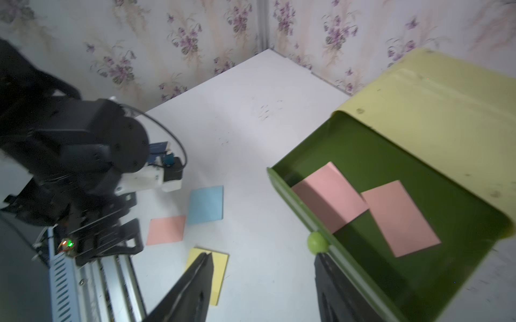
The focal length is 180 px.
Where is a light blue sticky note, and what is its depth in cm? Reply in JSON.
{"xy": [205, 210], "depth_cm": 40.9}
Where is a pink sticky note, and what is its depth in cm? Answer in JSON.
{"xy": [407, 231], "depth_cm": 21.5}
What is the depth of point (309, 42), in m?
0.632
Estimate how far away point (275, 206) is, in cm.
40.4
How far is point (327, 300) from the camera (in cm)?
6.5
